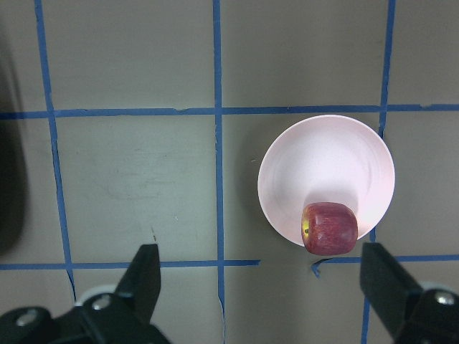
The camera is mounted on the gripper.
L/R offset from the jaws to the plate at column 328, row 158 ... right: 11.6cm
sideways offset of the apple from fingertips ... right: 10.4cm
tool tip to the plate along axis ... 33.5cm
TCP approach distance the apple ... 26.9cm
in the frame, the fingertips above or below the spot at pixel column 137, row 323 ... above
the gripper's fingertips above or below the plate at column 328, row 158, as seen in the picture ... below
